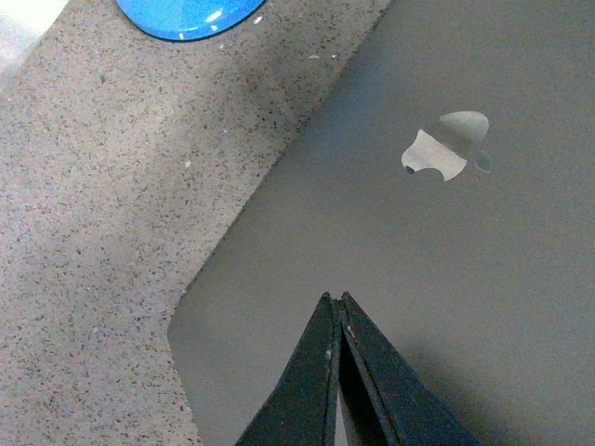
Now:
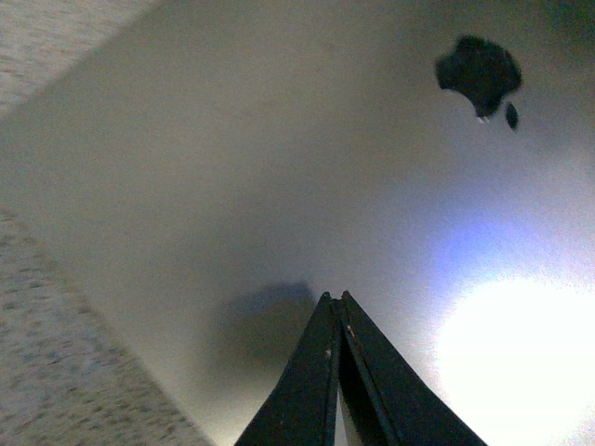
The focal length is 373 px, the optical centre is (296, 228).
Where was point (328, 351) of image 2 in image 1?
on the gripper
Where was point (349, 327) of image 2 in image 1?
on the gripper
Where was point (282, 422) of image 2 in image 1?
on the gripper
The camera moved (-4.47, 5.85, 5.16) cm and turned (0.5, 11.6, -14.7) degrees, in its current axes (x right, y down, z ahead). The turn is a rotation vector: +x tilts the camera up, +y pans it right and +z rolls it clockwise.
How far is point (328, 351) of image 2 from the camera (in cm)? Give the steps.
Same point in image 1: it moves with the camera, so can't triangulate
Depth by eye ≈ 7.4 cm
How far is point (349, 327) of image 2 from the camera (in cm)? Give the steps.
Same point in image 1: it moves with the camera, so can't triangulate
Depth by eye ≈ 8.2 cm
